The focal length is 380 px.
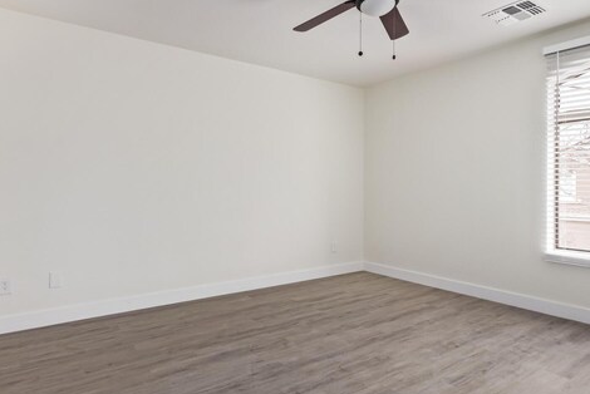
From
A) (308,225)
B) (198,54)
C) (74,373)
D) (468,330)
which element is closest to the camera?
(74,373)

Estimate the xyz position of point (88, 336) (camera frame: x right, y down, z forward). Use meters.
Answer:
(-1.53, 1.04, 2.89)

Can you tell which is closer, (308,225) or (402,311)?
(402,311)

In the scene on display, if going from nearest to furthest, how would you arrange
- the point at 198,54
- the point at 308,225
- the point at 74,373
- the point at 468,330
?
the point at 74,373, the point at 468,330, the point at 198,54, the point at 308,225

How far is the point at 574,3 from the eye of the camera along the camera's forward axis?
9.01ft

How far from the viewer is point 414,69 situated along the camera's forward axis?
4349 millimetres

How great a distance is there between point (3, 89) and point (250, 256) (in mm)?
2636

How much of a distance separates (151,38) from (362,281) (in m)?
3.42

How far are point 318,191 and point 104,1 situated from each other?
2.95m

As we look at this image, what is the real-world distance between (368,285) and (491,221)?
148cm

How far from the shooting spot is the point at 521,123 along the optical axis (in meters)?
3.53

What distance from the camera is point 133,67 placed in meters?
3.46

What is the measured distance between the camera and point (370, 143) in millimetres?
5099

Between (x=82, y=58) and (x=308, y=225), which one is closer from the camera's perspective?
(x=82, y=58)

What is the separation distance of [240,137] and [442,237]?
98.1 inches

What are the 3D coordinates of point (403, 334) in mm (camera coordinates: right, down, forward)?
(826, 1043, 2925)

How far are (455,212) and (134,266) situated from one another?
10.8 ft

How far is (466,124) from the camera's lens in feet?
13.1

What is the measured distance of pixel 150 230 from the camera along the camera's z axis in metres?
3.60

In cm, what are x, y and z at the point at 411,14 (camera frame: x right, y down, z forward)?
(89, -141, 290)

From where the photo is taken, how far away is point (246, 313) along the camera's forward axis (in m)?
3.44

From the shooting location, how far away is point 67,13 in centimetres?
295

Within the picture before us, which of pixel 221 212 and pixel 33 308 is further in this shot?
pixel 221 212
